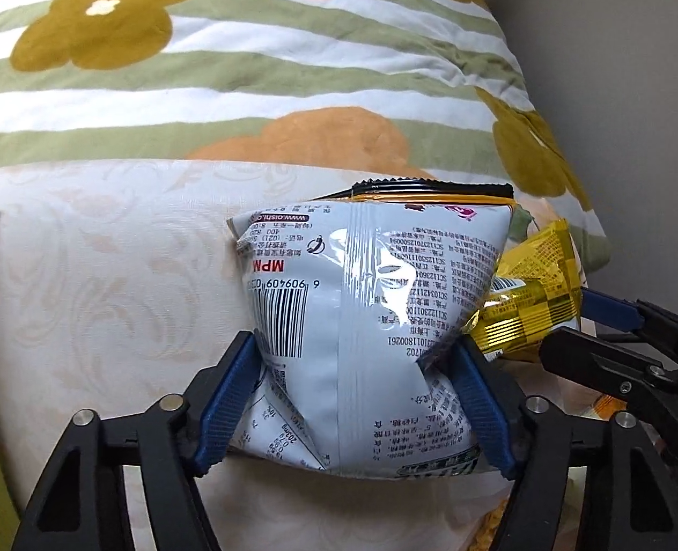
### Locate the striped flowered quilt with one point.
(249, 59)

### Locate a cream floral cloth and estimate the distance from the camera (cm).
(104, 290), 11.5 cm

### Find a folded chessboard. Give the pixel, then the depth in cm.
There isn't a folded chessboard in this view.

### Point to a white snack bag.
(372, 290)

